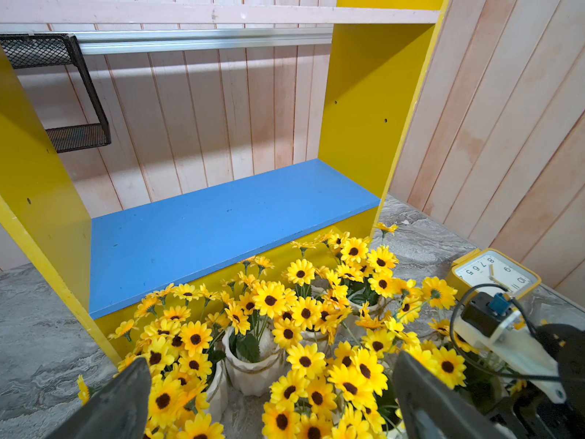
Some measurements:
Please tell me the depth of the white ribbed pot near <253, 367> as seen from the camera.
29.5 centimetres

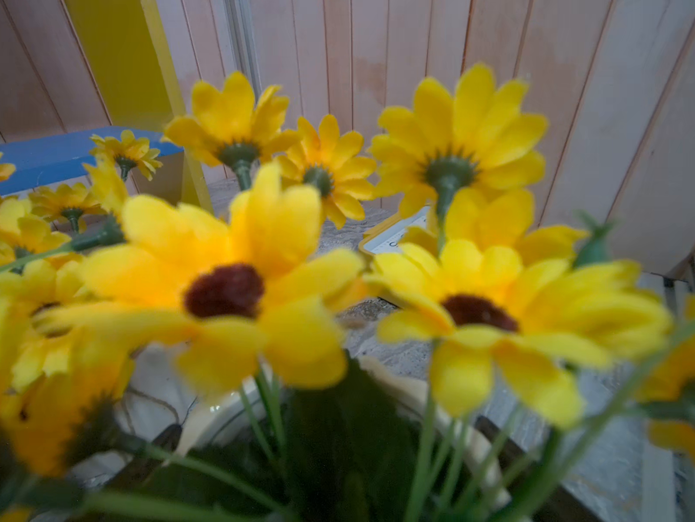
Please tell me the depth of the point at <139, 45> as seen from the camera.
23.1 centimetres

